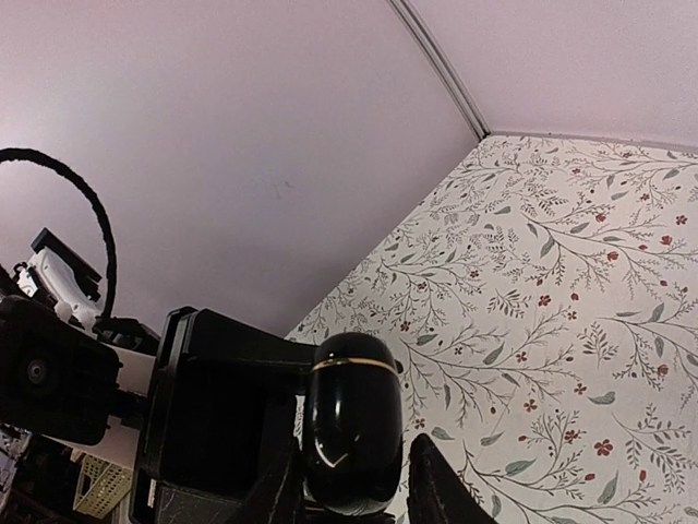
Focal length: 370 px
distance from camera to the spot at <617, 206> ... 415mm
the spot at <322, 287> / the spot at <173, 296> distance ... 313mm
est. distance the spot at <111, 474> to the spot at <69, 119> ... 777mm
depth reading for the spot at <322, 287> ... 799mm
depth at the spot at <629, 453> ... 229mm
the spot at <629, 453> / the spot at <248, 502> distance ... 335mm
